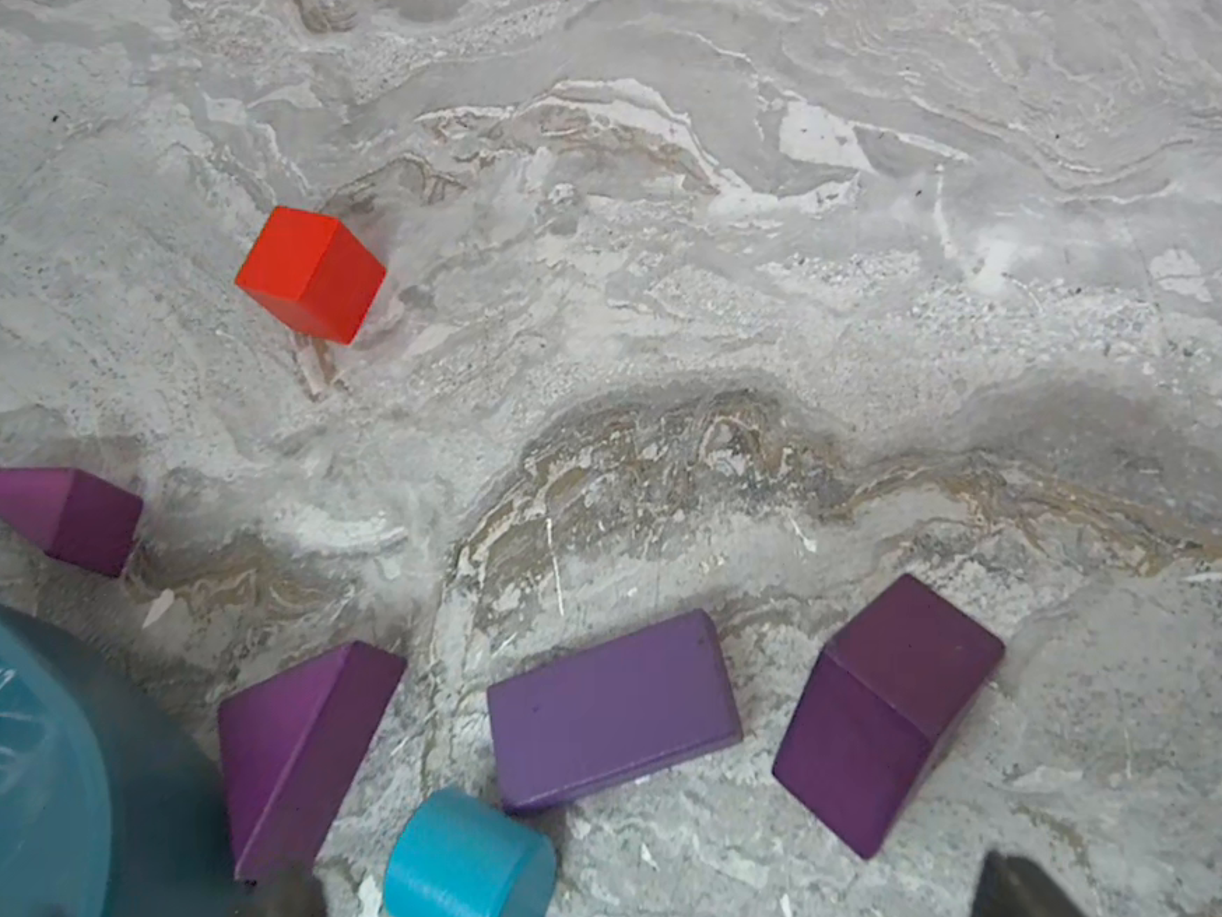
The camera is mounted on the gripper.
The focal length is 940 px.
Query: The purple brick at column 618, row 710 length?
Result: 6.2 centimetres
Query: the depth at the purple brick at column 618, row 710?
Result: 23.1 centimetres
